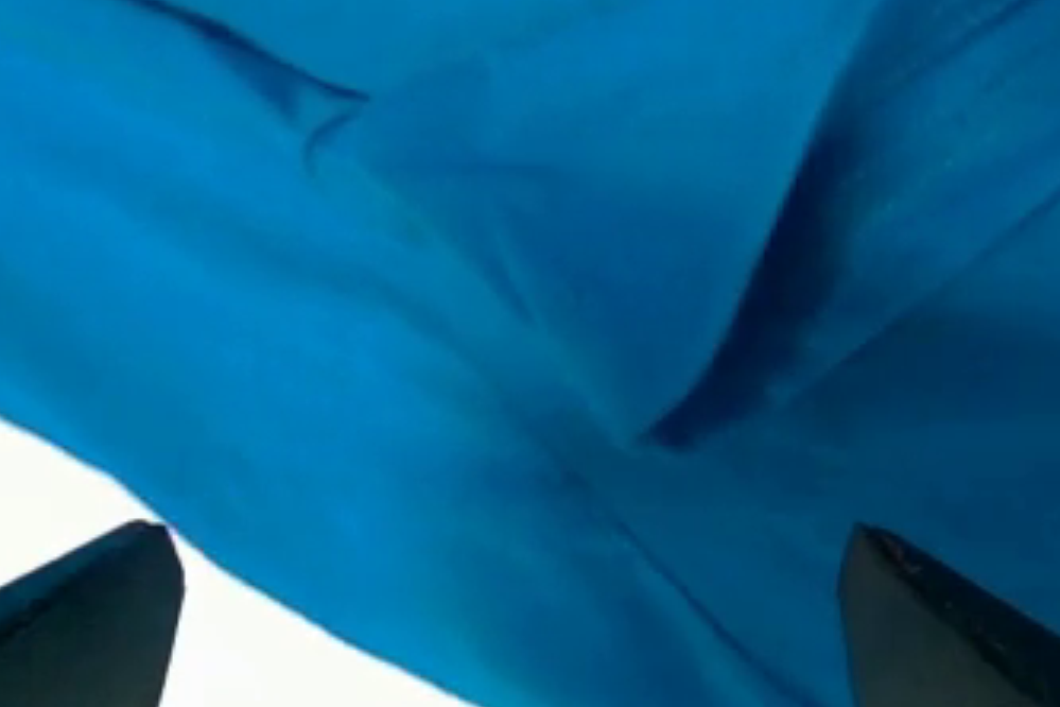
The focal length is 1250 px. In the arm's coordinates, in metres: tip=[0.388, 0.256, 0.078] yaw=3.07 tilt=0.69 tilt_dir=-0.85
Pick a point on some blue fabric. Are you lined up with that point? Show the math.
Blue fabric: at (565, 125)
Where the gripper would land if it went straight down: (700, 398)
Error right in the image ≈ -0.026 m
Error up in the image ≈ 0.038 m
Image right, in the arm's axes = (cos(yaw), sin(yaw)) = (cos(3.07), sin(3.07)) = (-0.997, 0.072)
Image up, in the arm's axes = (-sin(yaw), cos(yaw)) = (-0.072, -0.997)
Move = error right * image right + error up * image up = -0.026 * (-0.997, 0.072) + 0.038 * (-0.072, -0.997) = (0.023, -0.040) m
Target = tip + move = (0.388, 0.256) + (0.023, -0.040) = (0.411, 0.216) m
Distance to move = sqrt(0.023^2 + (-0.040)^2) = 0.046 m
Lined up (within 0.02 m)? 0.046 >= 0.02, so no
